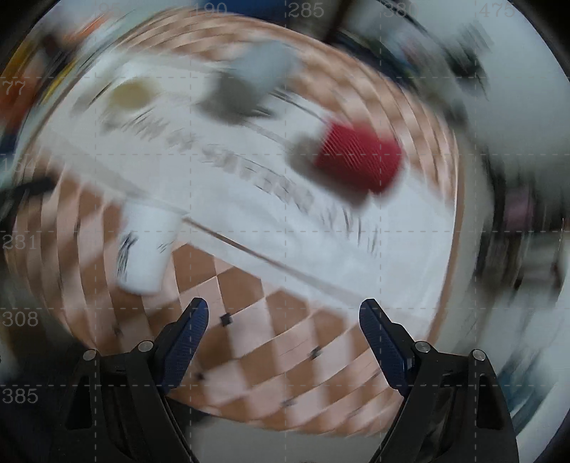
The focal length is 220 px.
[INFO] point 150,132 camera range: 0.19 m
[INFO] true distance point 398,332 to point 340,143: 0.19 m
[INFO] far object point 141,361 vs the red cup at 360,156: the red cup at 360,156
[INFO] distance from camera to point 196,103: 0.21 m
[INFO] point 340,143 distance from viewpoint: 0.21 m
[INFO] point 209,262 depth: 0.20 m
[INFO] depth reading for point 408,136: 0.29 m
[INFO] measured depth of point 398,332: 0.08 m
